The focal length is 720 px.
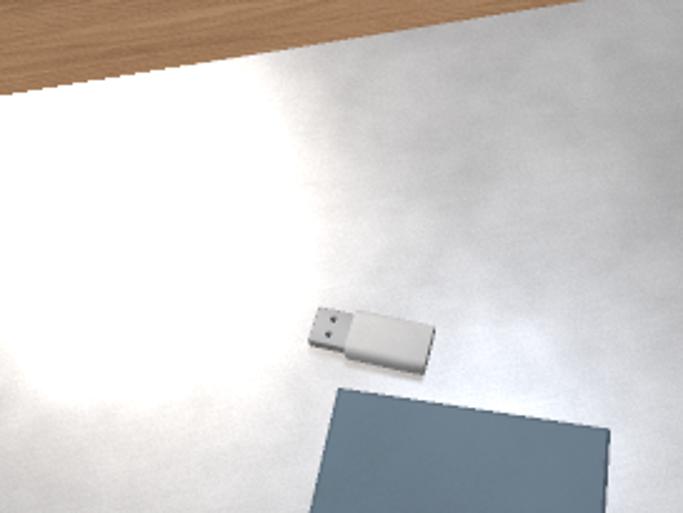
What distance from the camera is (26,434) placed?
224 millimetres

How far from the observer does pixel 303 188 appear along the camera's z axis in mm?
259

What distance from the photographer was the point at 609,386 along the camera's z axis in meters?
0.208

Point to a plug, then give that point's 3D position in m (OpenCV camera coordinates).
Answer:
(374, 339), at (0.011, 0.026, 0.217)

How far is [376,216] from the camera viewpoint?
0.818ft

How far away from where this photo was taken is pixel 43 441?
0.222 m

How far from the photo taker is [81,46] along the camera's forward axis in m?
1.212
